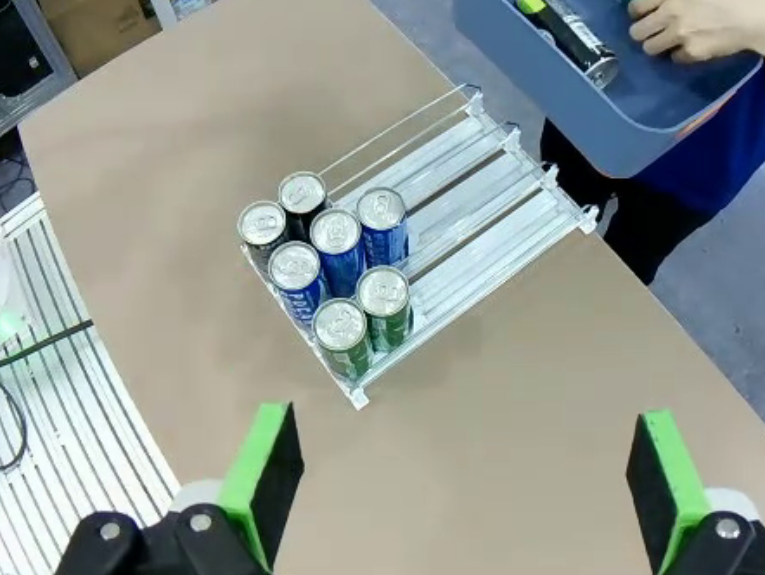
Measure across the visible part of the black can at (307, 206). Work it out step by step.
Actual span ≈ 4.6 cm
Opposite edges: (282, 206), (326, 206)
Span in the image = 326 − 282 = 44 px
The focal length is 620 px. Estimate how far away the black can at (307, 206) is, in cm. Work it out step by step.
Distance from the camera = focal length × actual span / span in the image = 620 × 4.6 / 44 = 64.8 cm
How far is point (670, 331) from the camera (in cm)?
74.3
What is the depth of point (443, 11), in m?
2.11
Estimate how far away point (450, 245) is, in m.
0.77
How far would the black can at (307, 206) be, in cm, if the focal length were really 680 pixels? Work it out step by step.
Distance from the camera = focal length × actual span / span in the image = 680 × 4.6 / 44 = 71.1 cm
